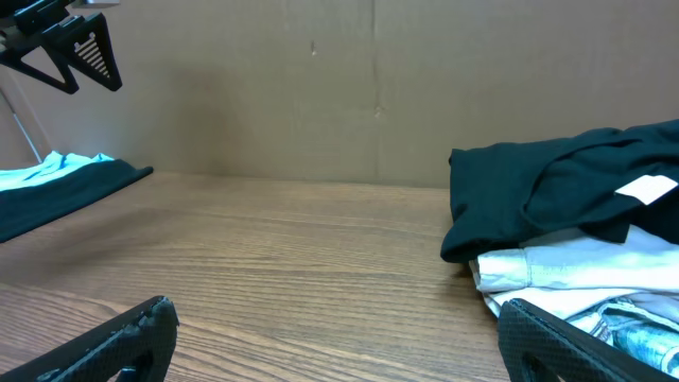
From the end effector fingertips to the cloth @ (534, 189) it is 30.7 centimetres.
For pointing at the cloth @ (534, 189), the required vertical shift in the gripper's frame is down.
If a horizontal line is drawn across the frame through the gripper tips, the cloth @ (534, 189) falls above it.
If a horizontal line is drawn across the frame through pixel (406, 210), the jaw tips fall below it.
